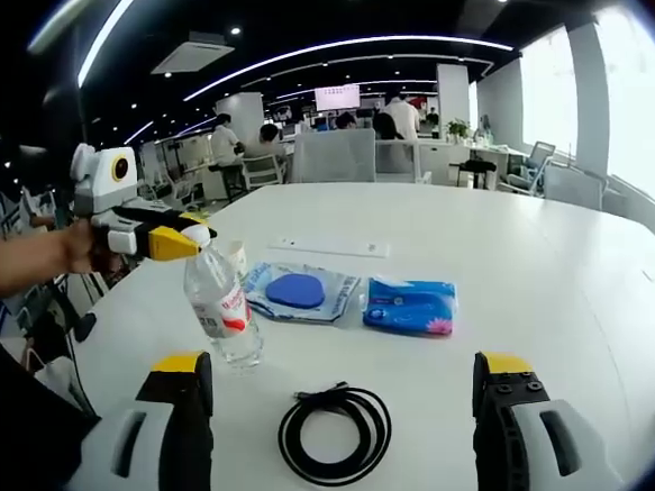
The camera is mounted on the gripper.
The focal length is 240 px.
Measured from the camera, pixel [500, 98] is 3.0 m away.
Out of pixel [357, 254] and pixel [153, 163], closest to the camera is pixel [357, 254].
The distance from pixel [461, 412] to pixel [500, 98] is 5.3 m.
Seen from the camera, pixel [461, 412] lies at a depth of 0.2 m.
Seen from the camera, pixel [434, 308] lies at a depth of 0.3 m.
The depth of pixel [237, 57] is 3.1 m.
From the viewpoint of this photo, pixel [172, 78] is 2.9 m away.
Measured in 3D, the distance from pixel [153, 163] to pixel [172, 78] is 2.2 m.
